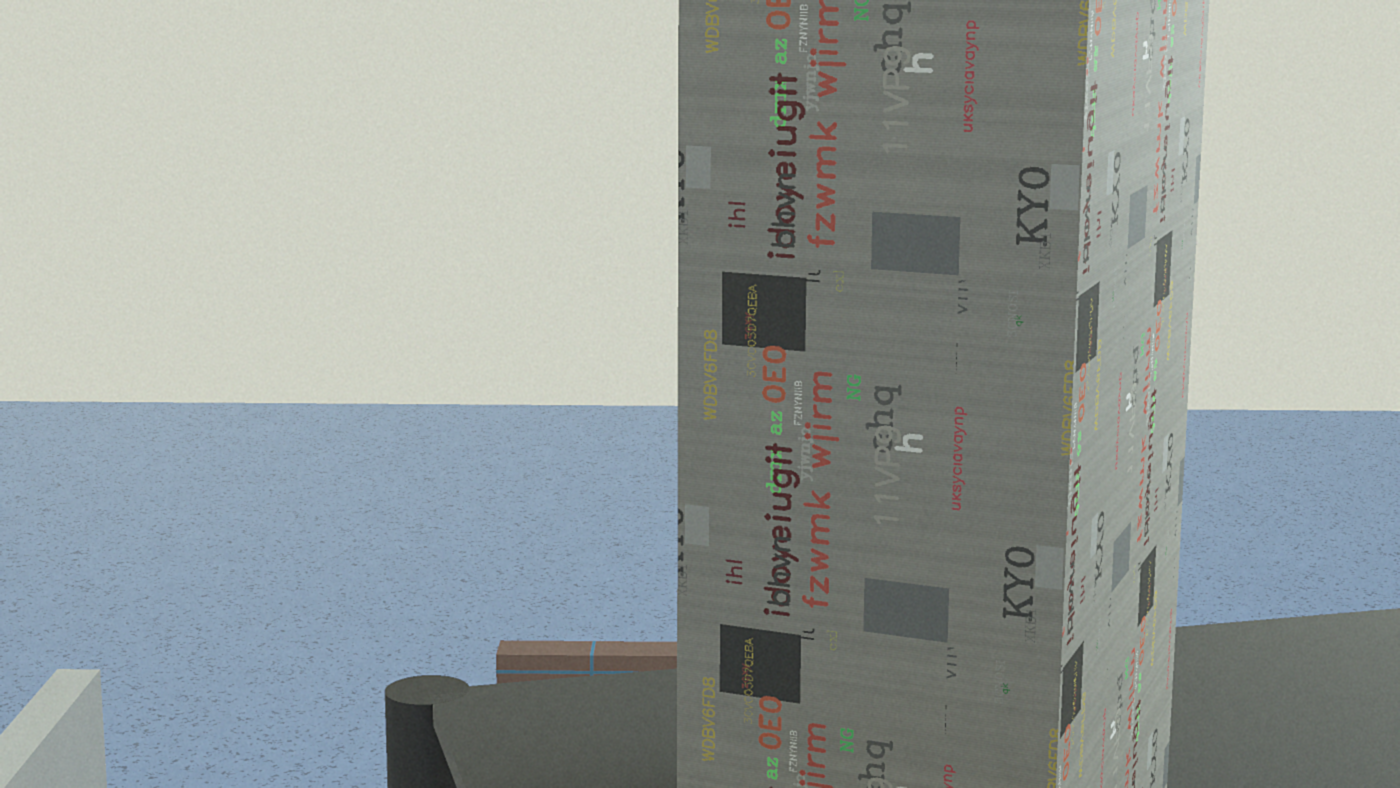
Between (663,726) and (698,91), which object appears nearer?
(698,91)

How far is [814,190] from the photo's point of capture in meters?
0.345

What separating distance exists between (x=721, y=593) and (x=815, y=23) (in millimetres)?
94

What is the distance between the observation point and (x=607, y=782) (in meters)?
0.461

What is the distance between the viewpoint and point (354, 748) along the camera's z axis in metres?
2.927

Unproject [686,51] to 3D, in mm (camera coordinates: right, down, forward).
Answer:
(-2, -54, 349)

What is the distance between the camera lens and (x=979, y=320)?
1.112 ft

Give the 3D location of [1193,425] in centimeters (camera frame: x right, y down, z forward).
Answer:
(105.1, 6.7, 472.4)

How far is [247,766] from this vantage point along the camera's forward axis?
9.402 ft

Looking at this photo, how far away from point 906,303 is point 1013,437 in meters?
0.026

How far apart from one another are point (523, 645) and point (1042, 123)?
2.377ft

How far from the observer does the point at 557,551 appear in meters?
3.804

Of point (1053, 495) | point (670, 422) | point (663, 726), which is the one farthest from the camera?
point (670, 422)

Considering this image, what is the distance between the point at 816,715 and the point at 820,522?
3.3cm

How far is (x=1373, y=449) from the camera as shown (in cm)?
452.6

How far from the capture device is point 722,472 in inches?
14.22

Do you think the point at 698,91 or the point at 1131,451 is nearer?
the point at 698,91

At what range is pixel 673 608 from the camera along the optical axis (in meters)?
3.504

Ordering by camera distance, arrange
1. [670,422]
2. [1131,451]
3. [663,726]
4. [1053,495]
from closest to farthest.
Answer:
1. [1053,495]
2. [1131,451]
3. [663,726]
4. [670,422]

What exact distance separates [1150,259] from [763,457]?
0.261 feet

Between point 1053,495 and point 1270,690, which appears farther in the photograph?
point 1270,690

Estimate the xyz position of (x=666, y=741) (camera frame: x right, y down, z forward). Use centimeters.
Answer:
(-0.7, 7.6, 48.3)

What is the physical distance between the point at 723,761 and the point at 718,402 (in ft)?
0.202
